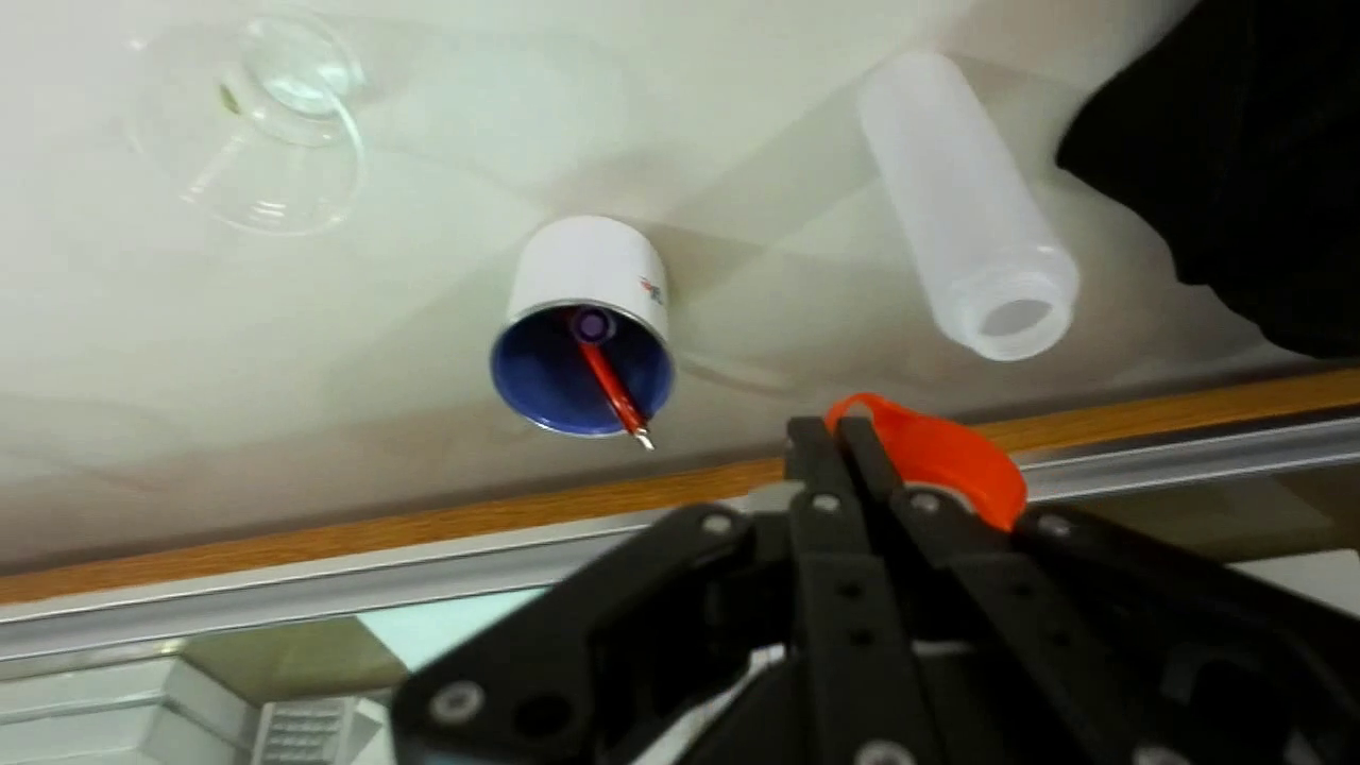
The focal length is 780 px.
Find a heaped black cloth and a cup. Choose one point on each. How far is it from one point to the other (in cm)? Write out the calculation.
Heaped black cloth: at (1211, 139), depth ≈ 35.2 cm
Cup: at (592, 269), depth ≈ 39.0 cm
Offset in the image plane ≈ 28.9 cm
Depth offset = 39.0 − 35.2 = 3.8 cm
Distance = √(offset in the image plane² + depth offset²) = √(28.9² + 3.8²) = 29.1 cm
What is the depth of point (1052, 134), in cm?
41.1
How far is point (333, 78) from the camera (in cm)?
39.0
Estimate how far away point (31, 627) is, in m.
0.499
